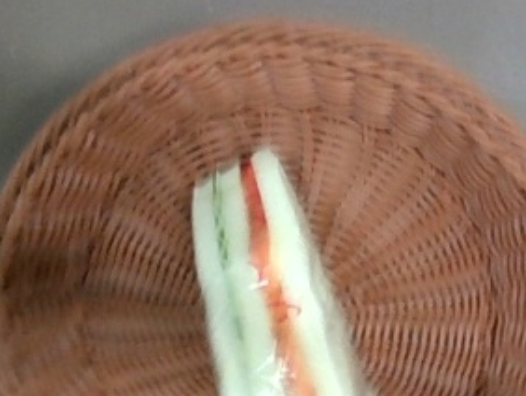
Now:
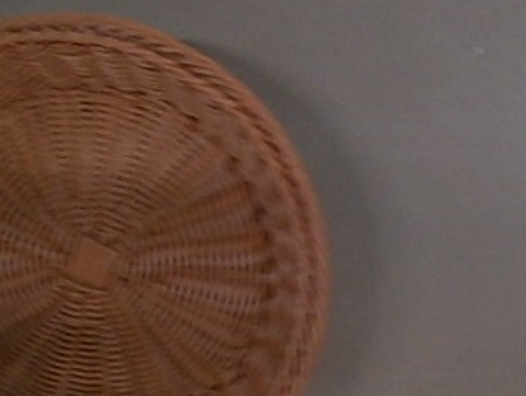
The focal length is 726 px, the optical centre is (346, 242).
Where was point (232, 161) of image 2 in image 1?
[472, 228]
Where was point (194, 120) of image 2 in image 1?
[442, 175]
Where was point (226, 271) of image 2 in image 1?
[436, 353]
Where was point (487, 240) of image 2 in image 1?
out of view
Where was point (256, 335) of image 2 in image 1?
out of view
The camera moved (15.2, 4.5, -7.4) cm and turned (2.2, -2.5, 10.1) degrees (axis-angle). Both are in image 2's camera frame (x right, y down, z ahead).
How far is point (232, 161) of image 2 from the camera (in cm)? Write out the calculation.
Same point in image 1: (472, 228)
Lens distortion: small
Without the rotation = (472, 228) rotated by (-2.2, 2.5, -10.1) degrees = (503, 231)
Disparity in x = 503 − 232 = 271 px
Pixels from centre = 503 − 346 = 157 px
Depth = (focal length × move right − pixels from centre × move ahead) ÷ disparity = (726 × 15.2 − 157 × (-7.4)) ÷ 271 = (11035.2 − (-1161.8)) ÷ 271 = 12197 ÷ 271 = 45.0 cm
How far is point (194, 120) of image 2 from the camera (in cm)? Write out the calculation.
Same point in image 1: (442, 175)
Lens distortion: small
Without the rotation = (442, 175) rotated by (-2.2, 2.5, -10.1) degrees = (463, 184)
Disparity in x = 463 − 194 = 269 px
Pixels from centre = 463 − 346 = 117 px
Depth = (focal length × move right − pixels from centre × move ahead) ÷ disparity = (726 × 15.2 − 117 × (-7.4)) ÷ 269 = (11035.2 − (-865.8)) ÷ 269 = 11901 ÷ 269 = 44.2 cm
